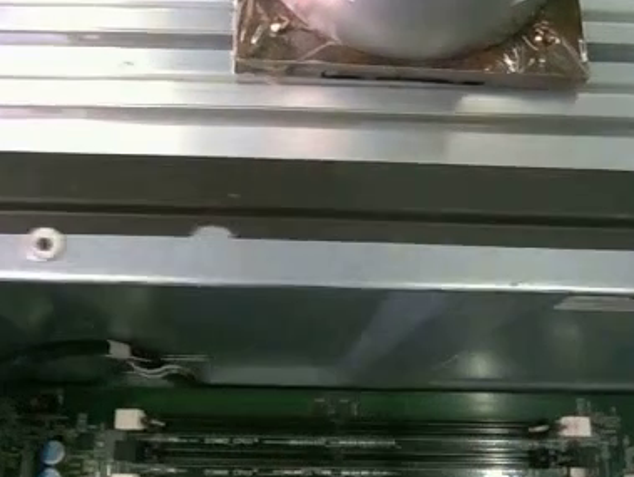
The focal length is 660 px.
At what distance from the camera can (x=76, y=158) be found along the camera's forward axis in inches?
3.64

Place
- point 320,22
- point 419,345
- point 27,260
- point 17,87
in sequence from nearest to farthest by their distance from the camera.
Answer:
1. point 27,260
2. point 419,345
3. point 17,87
4. point 320,22

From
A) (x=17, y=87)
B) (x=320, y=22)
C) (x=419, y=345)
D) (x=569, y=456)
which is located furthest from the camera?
(x=320, y=22)

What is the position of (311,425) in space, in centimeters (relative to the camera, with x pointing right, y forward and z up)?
(-0.2, 22.9, -6.6)

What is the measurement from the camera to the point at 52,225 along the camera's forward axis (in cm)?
9.0

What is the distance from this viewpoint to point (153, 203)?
0.300ft

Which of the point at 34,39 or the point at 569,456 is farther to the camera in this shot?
the point at 34,39

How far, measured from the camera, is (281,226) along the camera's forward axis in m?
0.09

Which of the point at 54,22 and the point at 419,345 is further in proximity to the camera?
the point at 54,22

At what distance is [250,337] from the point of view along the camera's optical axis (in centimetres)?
17.9

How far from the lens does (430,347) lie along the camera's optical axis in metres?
0.18

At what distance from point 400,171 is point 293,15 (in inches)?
9.18

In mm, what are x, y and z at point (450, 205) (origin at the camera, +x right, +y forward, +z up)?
(19, 96, 5)

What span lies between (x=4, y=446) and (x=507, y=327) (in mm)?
171

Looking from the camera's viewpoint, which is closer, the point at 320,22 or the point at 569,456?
the point at 569,456

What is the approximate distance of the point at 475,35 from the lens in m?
0.30

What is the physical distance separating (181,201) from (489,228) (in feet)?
0.14

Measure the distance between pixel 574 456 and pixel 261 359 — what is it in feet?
0.36

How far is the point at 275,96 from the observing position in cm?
30.1

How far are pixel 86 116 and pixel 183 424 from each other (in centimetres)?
14.2

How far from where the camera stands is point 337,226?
0.310 ft

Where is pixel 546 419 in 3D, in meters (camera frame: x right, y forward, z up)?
(0.081, 0.238, -0.064)

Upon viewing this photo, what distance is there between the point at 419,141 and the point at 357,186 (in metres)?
0.21
